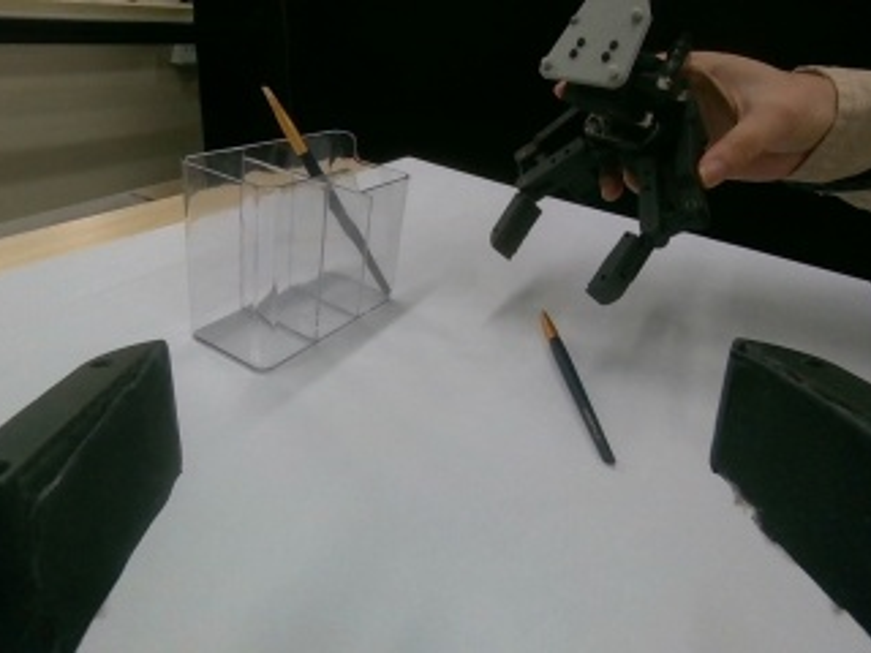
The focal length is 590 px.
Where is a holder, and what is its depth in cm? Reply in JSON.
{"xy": [292, 235], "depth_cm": 28.5}
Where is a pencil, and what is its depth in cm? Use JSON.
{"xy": [562, 357], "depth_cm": 35.0}
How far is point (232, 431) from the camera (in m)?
0.270
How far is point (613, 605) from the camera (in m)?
0.213
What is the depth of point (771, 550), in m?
0.244
